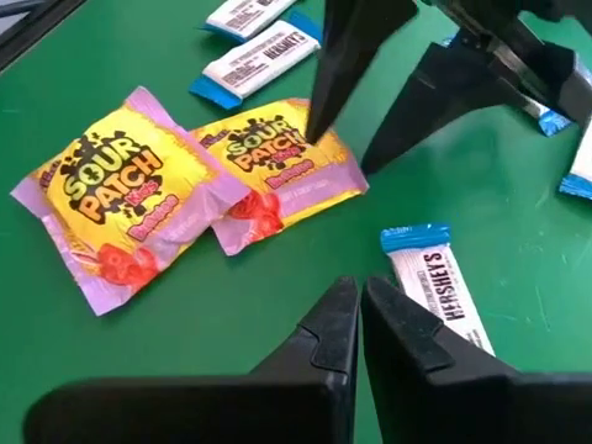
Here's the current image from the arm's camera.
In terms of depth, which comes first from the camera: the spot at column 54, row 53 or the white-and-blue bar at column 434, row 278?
the white-and-blue bar at column 434, row 278

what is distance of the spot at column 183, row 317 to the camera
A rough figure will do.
0.16 metres

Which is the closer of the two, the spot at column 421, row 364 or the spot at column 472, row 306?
the spot at column 421, row 364

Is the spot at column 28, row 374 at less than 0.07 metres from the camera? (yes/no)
no

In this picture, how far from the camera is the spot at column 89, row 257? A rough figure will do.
0.17 metres

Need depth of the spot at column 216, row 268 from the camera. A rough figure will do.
0.18 metres

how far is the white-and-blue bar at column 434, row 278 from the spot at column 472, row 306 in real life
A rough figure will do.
0.02 metres

